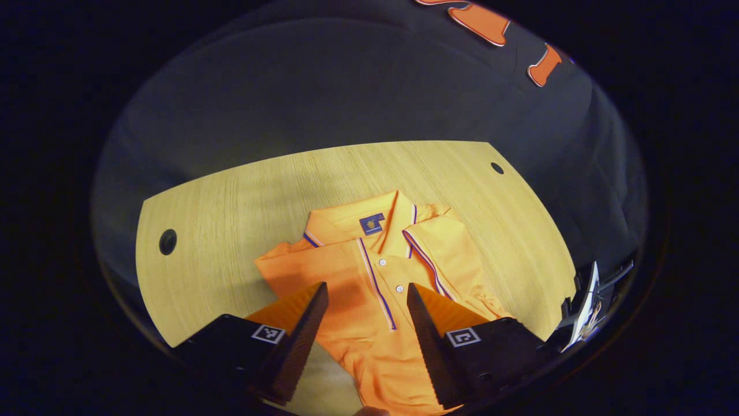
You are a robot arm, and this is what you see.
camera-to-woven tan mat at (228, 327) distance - not in the image
pixel of the orange polo shirt - (369, 271)
nearest pick (the spot at (426, 285), the spot at (370, 106)) - the spot at (426, 285)
the spot at (492, 192) observed depth - 41.0 centimetres
wooden table position in the image - (230, 202)
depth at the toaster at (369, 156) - not in the image
